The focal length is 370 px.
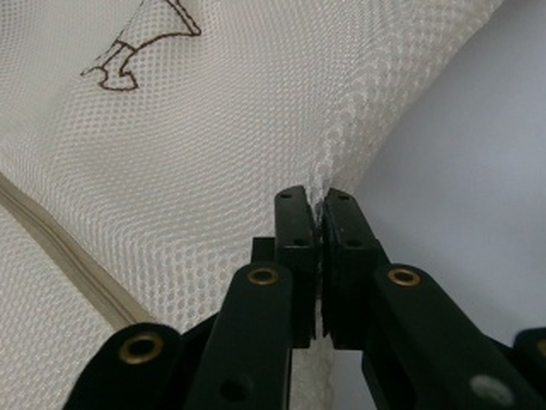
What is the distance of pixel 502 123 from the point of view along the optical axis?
0.481 ft

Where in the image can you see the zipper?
(38, 231)

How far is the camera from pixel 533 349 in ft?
0.184

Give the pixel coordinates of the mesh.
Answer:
[200, 146]

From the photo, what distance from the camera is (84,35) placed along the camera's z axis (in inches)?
10.15

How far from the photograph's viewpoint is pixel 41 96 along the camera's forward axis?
9.49 inches

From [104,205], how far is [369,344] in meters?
0.145

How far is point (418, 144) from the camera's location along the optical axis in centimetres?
15.2

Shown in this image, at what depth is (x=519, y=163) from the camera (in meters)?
0.138

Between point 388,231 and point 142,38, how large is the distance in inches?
6.98

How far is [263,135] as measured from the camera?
172 millimetres

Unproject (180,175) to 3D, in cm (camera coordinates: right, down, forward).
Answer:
(-4.5, -1.4, 17.9)

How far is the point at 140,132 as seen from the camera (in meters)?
0.195

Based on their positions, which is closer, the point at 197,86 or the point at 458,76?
the point at 458,76

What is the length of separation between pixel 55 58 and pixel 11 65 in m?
0.035

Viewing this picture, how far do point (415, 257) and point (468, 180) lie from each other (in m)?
0.037

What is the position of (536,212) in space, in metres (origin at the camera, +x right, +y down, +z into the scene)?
(0.093, 0.003, 0.128)

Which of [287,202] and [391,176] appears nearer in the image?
[287,202]

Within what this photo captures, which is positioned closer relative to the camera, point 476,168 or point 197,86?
point 476,168
